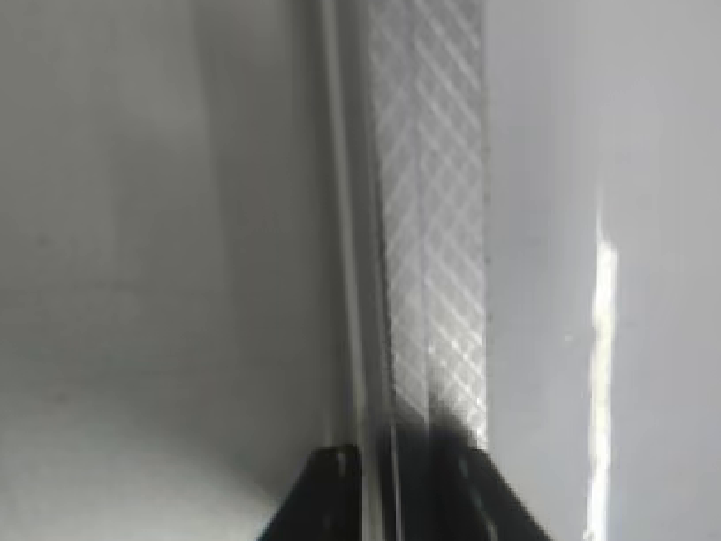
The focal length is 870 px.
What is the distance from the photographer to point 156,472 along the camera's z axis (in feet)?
0.378

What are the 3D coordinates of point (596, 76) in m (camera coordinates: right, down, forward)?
(0.031, -0.026, 0.116)

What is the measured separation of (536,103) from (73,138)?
0.190ft

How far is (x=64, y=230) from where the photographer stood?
101mm

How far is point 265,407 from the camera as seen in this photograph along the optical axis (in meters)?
0.117

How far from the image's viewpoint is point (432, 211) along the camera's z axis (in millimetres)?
106

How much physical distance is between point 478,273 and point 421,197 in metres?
0.014

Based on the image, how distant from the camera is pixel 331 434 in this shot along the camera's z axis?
0.399 feet

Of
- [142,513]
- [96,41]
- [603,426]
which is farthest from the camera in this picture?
[603,426]

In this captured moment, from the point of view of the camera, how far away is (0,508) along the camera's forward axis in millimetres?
110

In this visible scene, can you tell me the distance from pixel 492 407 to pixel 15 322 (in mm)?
67

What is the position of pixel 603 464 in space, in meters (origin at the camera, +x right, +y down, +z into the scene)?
(0.039, 0.031, 0.141)

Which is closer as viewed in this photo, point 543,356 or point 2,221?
point 2,221

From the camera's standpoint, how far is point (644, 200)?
0.413 feet

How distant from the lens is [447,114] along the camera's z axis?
104 mm

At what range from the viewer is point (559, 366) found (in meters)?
0.131

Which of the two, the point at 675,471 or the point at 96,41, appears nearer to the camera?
the point at 96,41

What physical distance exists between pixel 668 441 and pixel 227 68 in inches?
3.73

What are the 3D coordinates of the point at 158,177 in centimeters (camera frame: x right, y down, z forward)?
(-2.4, -1.1, 10.2)

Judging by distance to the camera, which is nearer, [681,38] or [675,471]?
[681,38]

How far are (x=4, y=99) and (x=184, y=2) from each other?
0.022 meters

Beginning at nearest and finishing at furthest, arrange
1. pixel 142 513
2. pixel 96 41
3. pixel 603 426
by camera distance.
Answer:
pixel 96 41 < pixel 142 513 < pixel 603 426
